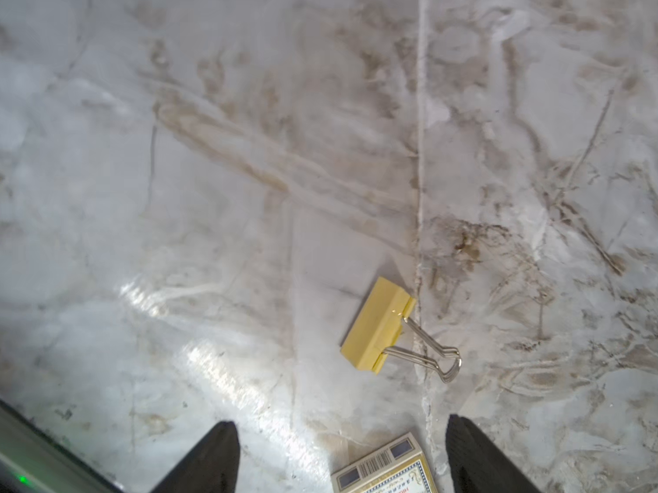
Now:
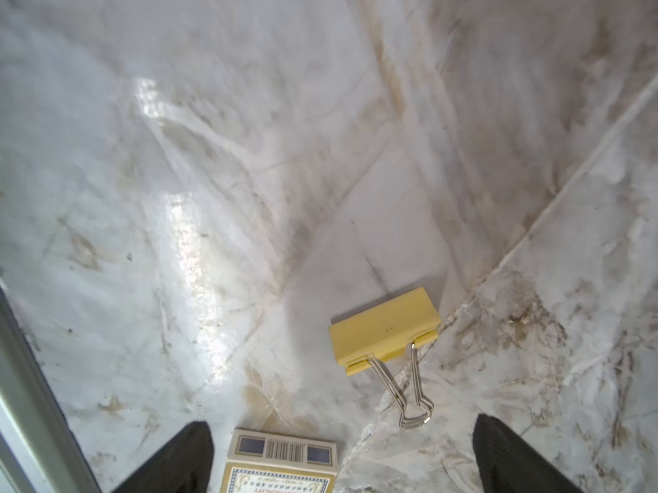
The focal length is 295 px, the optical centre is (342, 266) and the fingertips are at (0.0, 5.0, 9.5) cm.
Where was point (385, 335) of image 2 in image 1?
[375, 326]
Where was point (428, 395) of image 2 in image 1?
[446, 344]
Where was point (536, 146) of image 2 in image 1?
[381, 141]
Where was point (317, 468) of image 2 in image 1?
[404, 458]
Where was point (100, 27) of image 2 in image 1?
[93, 283]
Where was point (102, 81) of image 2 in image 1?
[110, 310]
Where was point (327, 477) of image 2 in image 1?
[417, 459]
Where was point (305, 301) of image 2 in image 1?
[313, 346]
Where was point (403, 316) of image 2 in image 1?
[378, 304]
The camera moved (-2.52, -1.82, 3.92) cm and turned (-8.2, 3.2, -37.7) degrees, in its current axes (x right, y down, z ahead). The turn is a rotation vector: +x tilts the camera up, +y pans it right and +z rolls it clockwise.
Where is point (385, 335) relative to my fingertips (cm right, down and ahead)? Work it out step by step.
Match in image 1: (375, 326)
Lens distortion: small
Corrected for the turn = (375, 326) rotated by (8.2, -3.2, 37.7) degrees = (330, 288)
Parallax in x = 330 − 385 = -55 px
Pixels from centre = 330 − 342 = -12 px
Depth = (focal length × move right − pixels from centre × move ahead) / parallax = (295 × (-2.52) − (-12) × 3.92) / (-55) = (-743.4 − (-47.04)) / (-55) = -696.36 / (-55) = 12.7 cm
Right of the camera ≈ 1.9 cm
Down from the camera ≈ 2.8 cm
From the fingertips = (right, down, depth) − fingertips = (1.9, 2.8, 12.7) − (0.0, 5.0, 9.5) = (1.9, -2.2, 3.2) cm
Between the fingers? no
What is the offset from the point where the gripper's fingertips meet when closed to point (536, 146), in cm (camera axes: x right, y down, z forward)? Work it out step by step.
Match in image 1: (381, 141)
Lens distortion: small
Corrected for the turn = (381, 141) rotated by (8.2, -3.2, 37.7) degrees = (453, 142)
Parallax in x = 453 − 536 = -83 px
Pixels from centre = 453 − 342 = 111 px
Depth = (focal length × move right − pixels from centre × move ahead) / parallax = (295 × (-2.52) − 111 × 3.92) / (-83) = (-743.4 − 435.12) / (-83) = -1178.52 / (-83) = 14.2 cm
Right of the camera ≈ 9.4 cm
Down from the camera ≈ -5.5 cm
From the fingertips = (right, down, depth) − fingertips = (9.4, -5.5, 14.2) − (0.0, 5.0, 9.5) = (9.4, -10.5, 4.7) cm
Between the fingers? no
